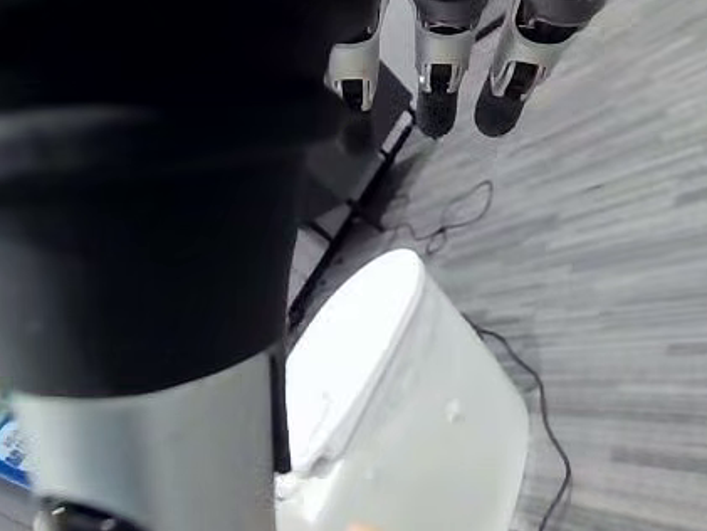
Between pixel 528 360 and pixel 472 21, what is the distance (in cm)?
112.1

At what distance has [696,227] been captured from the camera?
1.004m

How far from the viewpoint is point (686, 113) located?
4.103 ft

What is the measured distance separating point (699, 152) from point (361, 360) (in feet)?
3.060

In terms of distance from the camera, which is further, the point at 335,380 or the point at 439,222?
the point at 439,222

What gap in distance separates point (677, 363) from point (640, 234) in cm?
35.5

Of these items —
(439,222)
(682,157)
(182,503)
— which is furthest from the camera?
(439,222)

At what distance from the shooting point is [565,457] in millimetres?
925

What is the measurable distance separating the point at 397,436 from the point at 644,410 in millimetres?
426

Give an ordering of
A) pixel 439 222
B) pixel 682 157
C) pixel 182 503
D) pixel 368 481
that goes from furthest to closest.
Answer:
pixel 439 222, pixel 682 157, pixel 368 481, pixel 182 503

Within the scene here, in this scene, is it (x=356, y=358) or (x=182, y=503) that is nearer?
(x=182, y=503)

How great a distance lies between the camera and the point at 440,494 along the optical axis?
2.815ft

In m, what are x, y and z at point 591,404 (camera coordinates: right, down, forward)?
(0.444, 0.257, 0.949)

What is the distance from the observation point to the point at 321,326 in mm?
1092

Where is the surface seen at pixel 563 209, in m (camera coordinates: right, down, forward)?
(0.585, -0.157, 1.392)

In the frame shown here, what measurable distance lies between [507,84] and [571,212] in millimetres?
1345

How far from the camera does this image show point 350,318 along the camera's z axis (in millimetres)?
1009

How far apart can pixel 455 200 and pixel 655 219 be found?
0.917 m

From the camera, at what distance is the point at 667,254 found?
1018 millimetres

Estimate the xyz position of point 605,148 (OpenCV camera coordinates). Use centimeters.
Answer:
(72.4, -33.6, 142.0)

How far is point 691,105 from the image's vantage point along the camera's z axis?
1258mm

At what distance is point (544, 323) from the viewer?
3.846ft

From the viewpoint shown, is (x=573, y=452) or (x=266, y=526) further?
(x=573, y=452)
